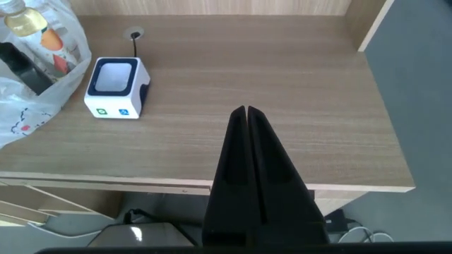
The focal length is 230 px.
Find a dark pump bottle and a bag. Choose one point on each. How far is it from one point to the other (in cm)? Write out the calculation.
Dark pump bottle: at (21, 64), depth ≈ 41.5 cm
Bag: at (29, 109), depth ≈ 41.9 cm
Difference across the image ≈ 8.3 cm
Depth difference = 41.9 − 41.5 = 0.4 cm
Straight-line distance = √(difference across the image² + depth difference²) = √(8.3² + 0.4²) = 8.3 cm
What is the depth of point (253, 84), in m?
0.521
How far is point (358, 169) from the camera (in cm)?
41.6
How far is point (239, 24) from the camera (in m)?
0.644
